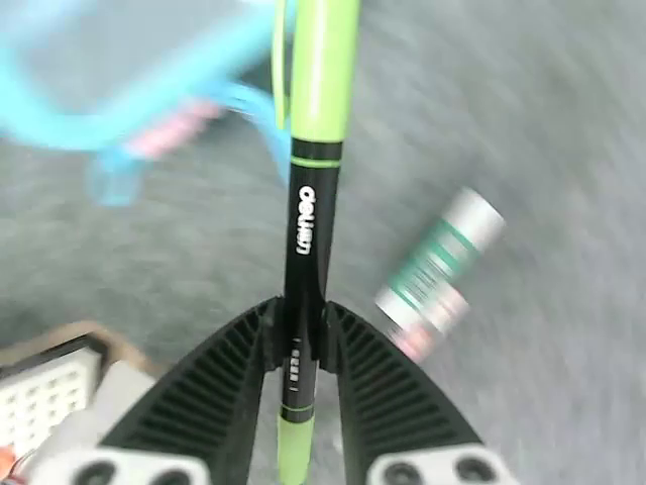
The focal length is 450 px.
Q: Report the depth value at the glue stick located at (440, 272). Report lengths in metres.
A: About 0.261 metres.
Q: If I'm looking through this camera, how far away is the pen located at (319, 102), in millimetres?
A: About 102 millimetres.
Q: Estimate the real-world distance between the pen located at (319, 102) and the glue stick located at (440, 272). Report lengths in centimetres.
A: About 17.8 centimetres.
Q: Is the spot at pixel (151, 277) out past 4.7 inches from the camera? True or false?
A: True.
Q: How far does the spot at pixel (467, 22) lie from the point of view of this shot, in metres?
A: About 0.237 metres.
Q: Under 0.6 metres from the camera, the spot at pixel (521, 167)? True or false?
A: True.
